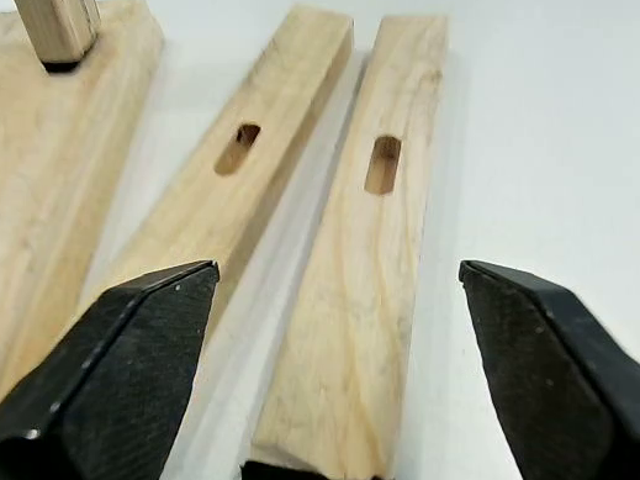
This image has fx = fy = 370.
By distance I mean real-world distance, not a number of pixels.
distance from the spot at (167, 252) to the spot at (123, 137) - 8 cm
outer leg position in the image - (360, 275)
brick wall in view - NO
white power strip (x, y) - white power strip not visible
